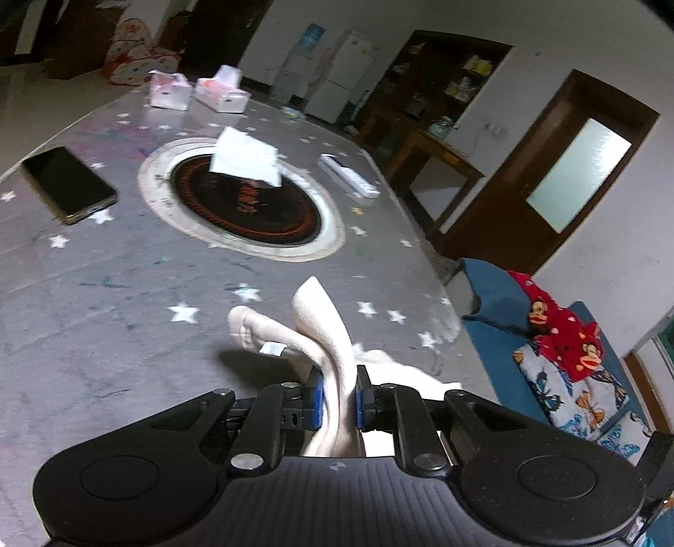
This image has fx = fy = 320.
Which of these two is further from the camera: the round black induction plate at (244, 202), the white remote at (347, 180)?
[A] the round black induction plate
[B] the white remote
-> B
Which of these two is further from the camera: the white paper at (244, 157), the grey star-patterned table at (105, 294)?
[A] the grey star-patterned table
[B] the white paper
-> B
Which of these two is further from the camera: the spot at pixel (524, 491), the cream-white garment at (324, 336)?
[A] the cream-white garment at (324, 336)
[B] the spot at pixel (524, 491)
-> A
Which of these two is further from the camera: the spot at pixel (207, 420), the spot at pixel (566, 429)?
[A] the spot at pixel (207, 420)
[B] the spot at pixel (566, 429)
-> B
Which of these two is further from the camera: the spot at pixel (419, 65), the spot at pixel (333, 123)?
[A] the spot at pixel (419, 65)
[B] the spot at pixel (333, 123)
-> B
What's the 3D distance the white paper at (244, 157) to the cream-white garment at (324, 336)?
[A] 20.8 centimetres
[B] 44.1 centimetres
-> B
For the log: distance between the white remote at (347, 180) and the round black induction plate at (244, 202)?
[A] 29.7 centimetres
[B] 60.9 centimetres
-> A
